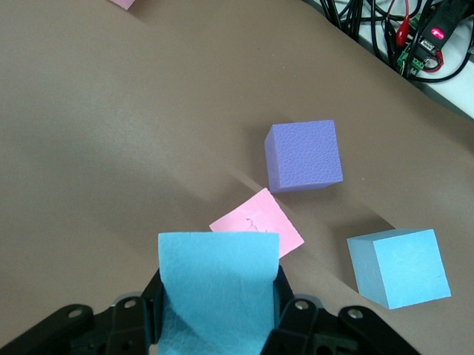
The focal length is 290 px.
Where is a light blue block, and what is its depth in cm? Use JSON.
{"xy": [397, 262], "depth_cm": 25.7}
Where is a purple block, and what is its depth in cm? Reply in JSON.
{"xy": [301, 151], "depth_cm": 26.8}
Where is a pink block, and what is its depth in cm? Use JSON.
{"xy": [259, 214], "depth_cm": 25.7}
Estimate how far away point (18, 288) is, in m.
0.29
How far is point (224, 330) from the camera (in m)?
0.13
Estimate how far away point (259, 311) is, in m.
0.13
